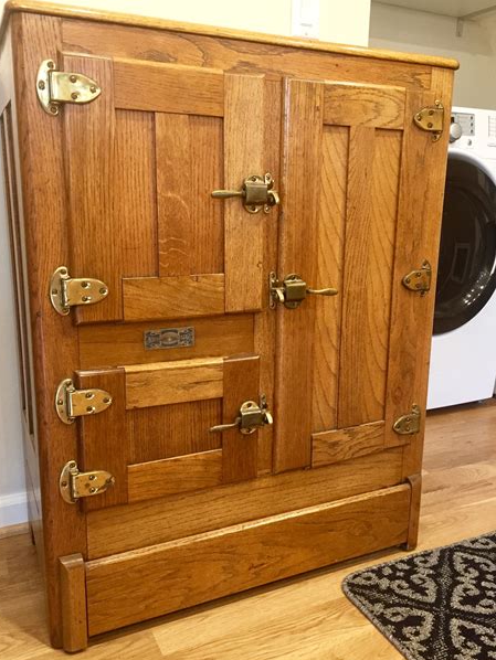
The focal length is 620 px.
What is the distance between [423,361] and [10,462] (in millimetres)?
1081

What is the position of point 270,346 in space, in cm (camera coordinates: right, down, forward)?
(5, 3, 126)

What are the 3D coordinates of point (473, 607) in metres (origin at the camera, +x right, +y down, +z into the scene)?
(0.48, 0.60, 1.32)

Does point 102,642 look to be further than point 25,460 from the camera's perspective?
No

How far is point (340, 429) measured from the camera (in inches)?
53.9

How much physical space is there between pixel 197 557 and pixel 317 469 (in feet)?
1.06

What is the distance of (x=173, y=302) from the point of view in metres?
1.13

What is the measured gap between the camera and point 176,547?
123 centimetres

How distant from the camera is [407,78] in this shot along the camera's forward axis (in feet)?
4.23

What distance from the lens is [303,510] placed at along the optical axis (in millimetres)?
1369

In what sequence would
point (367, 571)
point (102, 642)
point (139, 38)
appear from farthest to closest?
point (367, 571) → point (102, 642) → point (139, 38)

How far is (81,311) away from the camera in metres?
1.06

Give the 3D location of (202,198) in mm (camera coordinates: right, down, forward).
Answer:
(-83, -241, 1121)

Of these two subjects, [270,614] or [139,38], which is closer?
[139,38]

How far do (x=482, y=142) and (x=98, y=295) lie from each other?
5.60ft

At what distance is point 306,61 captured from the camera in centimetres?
118

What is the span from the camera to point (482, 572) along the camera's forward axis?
145 cm

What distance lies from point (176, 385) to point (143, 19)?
638 millimetres

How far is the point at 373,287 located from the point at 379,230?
12 cm

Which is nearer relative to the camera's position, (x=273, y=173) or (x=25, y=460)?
(x=273, y=173)

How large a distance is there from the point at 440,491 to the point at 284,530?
0.74 m

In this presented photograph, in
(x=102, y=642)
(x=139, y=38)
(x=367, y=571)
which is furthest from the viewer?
(x=367, y=571)

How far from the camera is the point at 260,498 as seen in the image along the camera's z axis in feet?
4.33
